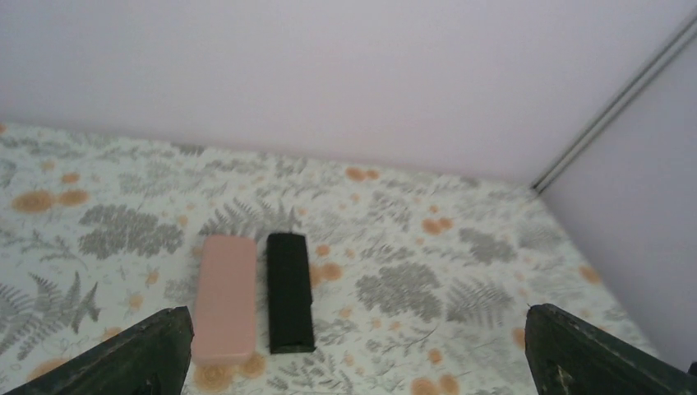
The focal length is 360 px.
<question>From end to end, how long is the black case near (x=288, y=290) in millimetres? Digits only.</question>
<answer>163</answer>
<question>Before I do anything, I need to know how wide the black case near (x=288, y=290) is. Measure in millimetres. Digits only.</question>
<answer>55</answer>
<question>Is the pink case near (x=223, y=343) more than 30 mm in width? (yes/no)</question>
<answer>yes</answer>
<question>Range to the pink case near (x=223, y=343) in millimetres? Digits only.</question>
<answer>383</answer>
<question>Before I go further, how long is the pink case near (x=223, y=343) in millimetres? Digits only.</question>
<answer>160</answer>
